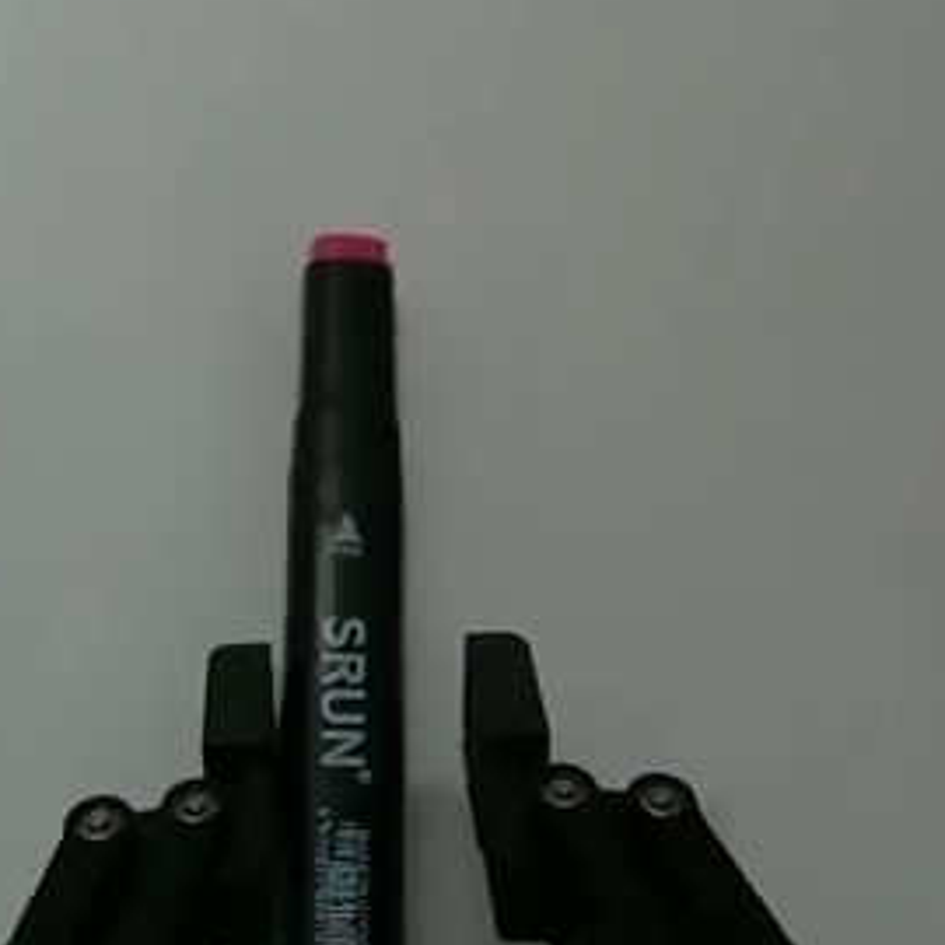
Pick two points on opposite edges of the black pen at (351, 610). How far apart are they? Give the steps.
Physical size ≈ 1.4 cm
Opposite edges: (285, 610), (400, 610)
Size in pixels = 400 - 285 = 115 px
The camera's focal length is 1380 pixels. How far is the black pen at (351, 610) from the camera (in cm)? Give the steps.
Depth = focal length · physical size / size in pixels = 1380 · 1.4 / 115 = 16.8 cm
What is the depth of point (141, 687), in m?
0.204
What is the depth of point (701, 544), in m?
0.218
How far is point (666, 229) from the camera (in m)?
0.244
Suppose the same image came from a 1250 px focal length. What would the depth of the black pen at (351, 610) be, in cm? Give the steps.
Depth = focal length · physical size / size in pixels = 1250 · 1.4 / 115 = 15.2 cm
